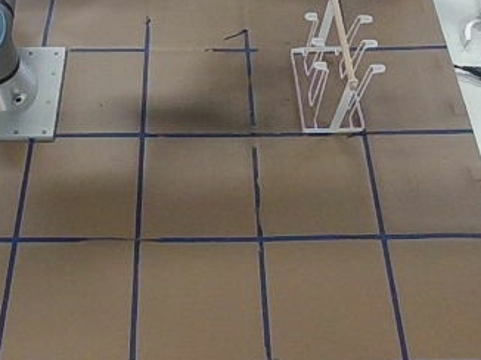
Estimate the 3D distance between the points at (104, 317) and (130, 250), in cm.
13.6
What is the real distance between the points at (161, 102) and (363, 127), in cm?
44.6
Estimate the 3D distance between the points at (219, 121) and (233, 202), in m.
0.199
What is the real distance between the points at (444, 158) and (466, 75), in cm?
32.1
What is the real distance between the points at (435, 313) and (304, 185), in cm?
33.6
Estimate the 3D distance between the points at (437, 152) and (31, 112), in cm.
87.5
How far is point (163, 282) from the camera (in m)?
1.020
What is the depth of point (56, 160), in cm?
115.2
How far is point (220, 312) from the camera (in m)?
0.993
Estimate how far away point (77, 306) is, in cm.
100.2
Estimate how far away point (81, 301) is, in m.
1.004
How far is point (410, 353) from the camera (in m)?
0.952
